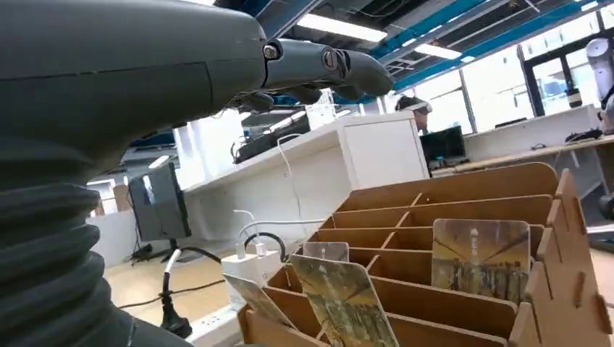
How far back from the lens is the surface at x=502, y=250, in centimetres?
It's 18.0 centimetres away.
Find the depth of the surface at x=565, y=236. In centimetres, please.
Somewhere near 18.8 centimetres.
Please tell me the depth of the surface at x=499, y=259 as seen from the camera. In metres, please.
0.180 metres, roughly.
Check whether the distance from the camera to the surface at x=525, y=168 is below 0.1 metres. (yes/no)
no
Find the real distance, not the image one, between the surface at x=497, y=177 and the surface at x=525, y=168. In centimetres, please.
Straight line: 2.3 centimetres.
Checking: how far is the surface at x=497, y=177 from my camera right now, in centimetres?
Estimated at 25.8 centimetres.
